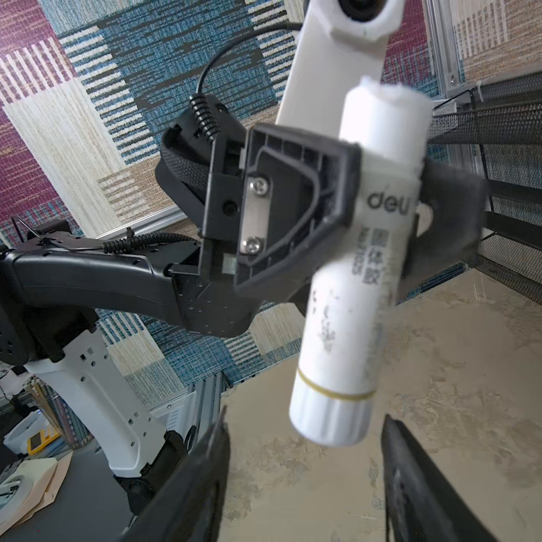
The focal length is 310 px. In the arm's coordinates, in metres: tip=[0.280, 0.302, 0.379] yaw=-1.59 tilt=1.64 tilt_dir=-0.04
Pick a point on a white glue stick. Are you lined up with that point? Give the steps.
White glue stick: at (362, 281)
Where the gripper would land if it went straight down: (303, 441)
Error right in the picture ~ 0.031 m
Error up in the picture ~ 0.001 m
Picture right, in the arm's axes = (cos(yaw), sin(yaw)) = (cos(-1.59), sin(-1.59)) = (-0.019, -1.000)
Picture up, in the arm's axes = (-sin(yaw), cos(yaw)) = (1.000, -0.019)
Move = error right * picture right + error up * picture up = 0.031 * (-0.019, -1.000) + 0.001 * (1.000, -0.019) = (0.000, -0.031) m
Goal = tip + move = (0.280, 0.302) + (0.000, -0.031) = (0.280, 0.271) m
Distance to move = sqrt(0.000**2 + (-0.031)**2) = 0.031 m
Lined up (within 0.02 m)? 0.031 >= 0.02, so no
